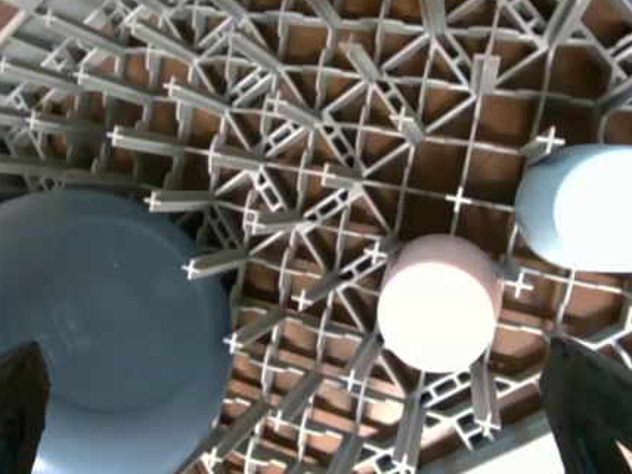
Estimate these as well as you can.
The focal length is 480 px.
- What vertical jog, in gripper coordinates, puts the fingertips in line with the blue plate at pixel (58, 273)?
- Down 74 millimetres
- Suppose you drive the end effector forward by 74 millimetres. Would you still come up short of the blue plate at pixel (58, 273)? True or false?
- True
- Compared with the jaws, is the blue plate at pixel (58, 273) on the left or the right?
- Left
